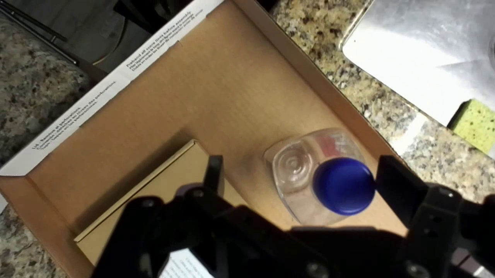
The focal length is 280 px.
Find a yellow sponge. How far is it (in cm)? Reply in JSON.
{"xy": [471, 124], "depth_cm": 47.2}
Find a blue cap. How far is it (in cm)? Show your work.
Pixel: (344, 186)
Endpoints: (335, 212), (351, 159)
Span in the image = sqrt((351 - 335)**2 + (212 - 159)**2) = 55 px
Physical span ~ 2.9 cm
Depth = focal length * physical span / span in the image = 280 * 2.9 / 55 = 14.8 cm
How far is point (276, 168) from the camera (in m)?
0.20
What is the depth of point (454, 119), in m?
0.49
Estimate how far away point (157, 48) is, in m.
0.31
